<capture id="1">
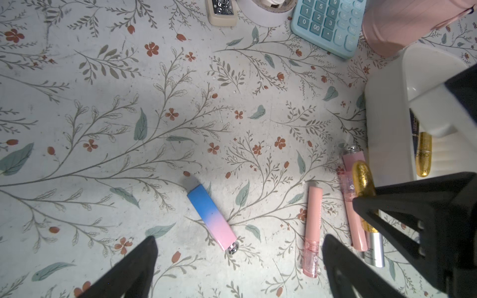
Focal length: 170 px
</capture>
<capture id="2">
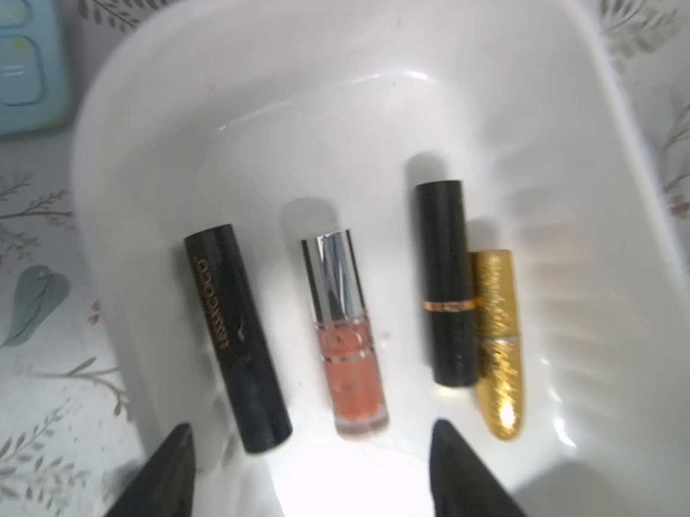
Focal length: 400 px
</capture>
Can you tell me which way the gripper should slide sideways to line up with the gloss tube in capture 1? right
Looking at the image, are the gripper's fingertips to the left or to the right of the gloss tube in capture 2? right
